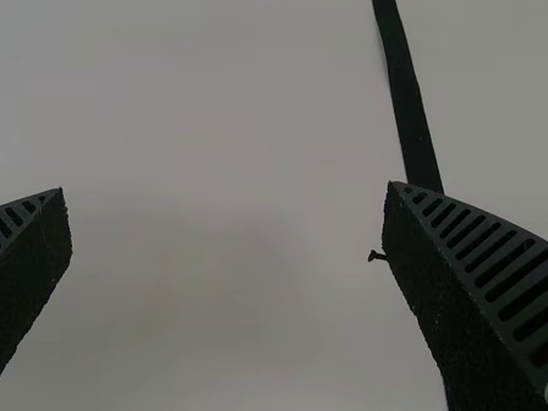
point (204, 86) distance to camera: 16 inches
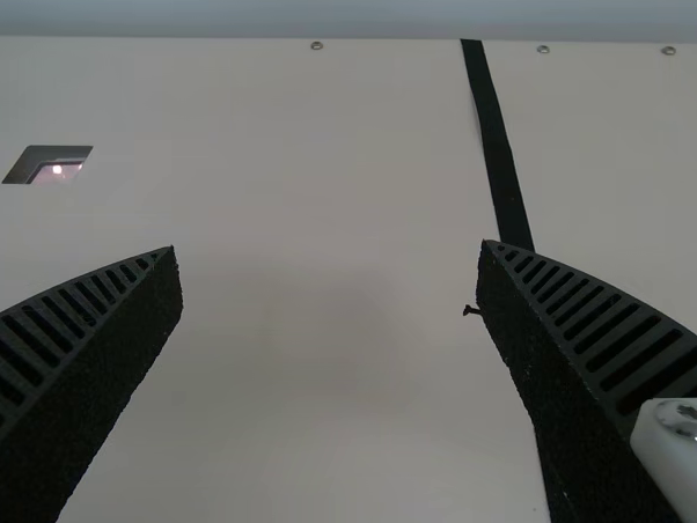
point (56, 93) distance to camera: 19 inches
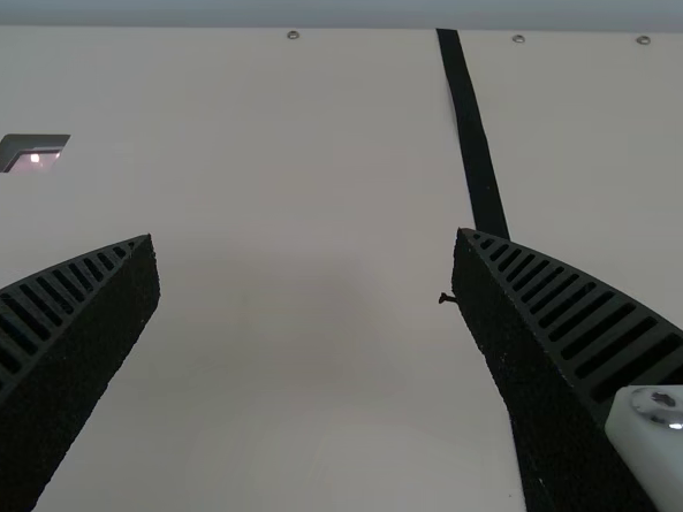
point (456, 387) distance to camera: 11 inches
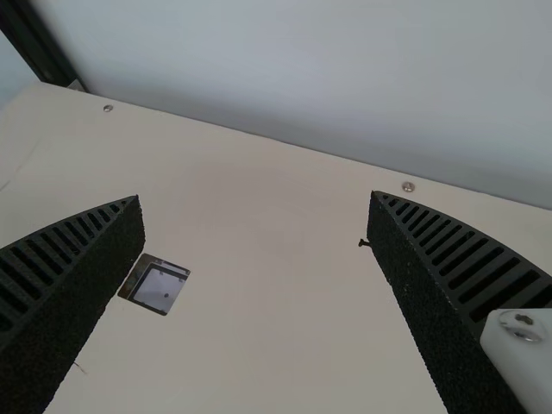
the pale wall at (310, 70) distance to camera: 16 inches
